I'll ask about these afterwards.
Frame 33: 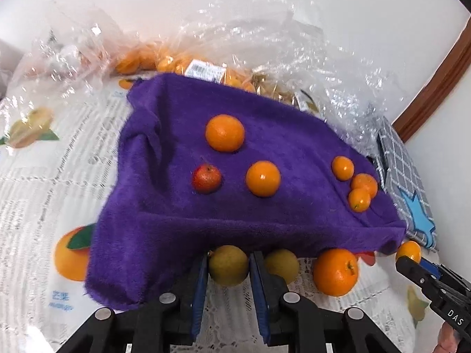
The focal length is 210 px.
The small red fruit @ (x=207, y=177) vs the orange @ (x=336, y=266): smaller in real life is the small red fruit.
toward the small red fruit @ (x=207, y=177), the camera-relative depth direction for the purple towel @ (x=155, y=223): farther
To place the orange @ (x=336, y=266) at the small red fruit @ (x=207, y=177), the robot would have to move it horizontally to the left in the image.
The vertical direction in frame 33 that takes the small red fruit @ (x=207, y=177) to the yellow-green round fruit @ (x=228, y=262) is down.
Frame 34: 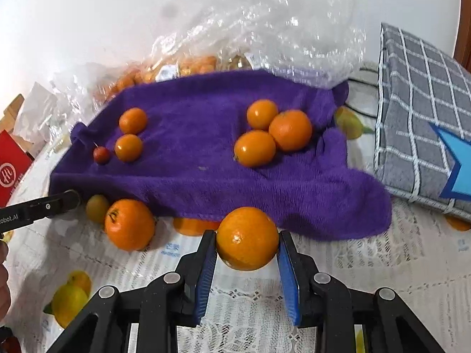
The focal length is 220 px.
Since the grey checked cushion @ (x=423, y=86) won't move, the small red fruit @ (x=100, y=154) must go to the right in the image to meet it.
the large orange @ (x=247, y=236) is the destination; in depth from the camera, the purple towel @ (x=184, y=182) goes closer
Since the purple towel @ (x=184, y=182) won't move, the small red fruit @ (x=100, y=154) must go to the right in the image to meet it.
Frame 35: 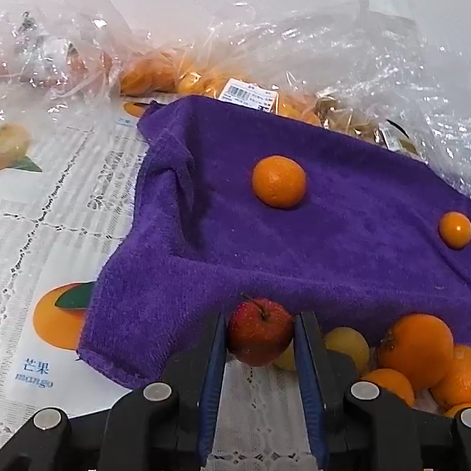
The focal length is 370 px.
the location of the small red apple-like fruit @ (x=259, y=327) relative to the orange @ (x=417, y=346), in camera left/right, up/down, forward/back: 7.9 cm to the left, 2.7 cm up and 5.1 cm back
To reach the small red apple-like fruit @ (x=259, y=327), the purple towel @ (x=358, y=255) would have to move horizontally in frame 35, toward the left.
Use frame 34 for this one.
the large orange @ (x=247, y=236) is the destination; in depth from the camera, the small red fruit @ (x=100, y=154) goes closer
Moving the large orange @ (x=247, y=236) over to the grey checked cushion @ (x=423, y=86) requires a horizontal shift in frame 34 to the right.
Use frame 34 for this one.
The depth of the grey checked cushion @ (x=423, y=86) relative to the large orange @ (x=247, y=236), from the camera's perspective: farther.
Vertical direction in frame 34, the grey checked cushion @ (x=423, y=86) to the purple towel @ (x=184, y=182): down.
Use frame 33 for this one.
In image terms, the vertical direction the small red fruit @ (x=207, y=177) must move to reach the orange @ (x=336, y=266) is down.
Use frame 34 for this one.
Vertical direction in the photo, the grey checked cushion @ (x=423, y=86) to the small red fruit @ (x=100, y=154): down.
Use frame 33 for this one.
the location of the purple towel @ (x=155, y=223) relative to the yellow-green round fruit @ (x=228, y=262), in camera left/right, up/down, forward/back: 3.9 cm to the left, 2.1 cm up and 0.3 cm back
